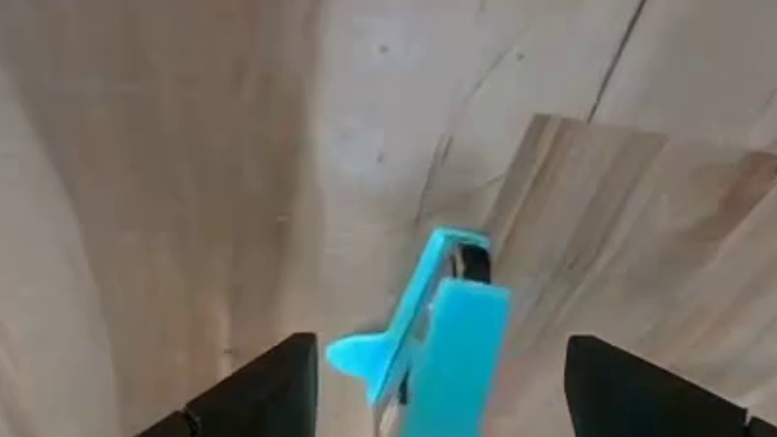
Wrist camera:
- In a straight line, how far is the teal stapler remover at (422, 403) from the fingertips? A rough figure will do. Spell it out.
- One centimetre
